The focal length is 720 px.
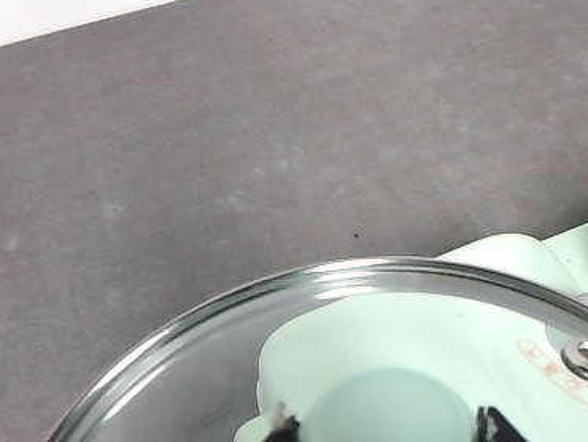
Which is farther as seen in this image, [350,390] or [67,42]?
[67,42]

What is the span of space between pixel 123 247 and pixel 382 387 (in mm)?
393

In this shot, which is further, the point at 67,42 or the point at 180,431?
the point at 67,42

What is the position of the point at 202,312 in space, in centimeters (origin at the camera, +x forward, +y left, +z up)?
(17.7, 2.2, -2.2)

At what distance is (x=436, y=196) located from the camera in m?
0.50

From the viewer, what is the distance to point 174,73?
584mm

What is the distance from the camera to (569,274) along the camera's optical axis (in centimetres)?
35.7

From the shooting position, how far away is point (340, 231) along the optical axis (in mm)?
484

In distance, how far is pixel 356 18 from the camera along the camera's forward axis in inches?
24.27

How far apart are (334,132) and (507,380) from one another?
0.39 meters

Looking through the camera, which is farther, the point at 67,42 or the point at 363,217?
the point at 67,42

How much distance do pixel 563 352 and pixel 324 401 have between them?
3.01 inches

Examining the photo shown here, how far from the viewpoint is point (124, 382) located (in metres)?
0.17

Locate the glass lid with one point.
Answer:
(156, 439)

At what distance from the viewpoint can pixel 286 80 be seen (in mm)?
574

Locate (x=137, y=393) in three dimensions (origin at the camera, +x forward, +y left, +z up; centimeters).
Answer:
(16.6, 3.5, -3.9)

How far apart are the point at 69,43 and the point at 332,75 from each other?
0.21m

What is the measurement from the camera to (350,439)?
0.11m
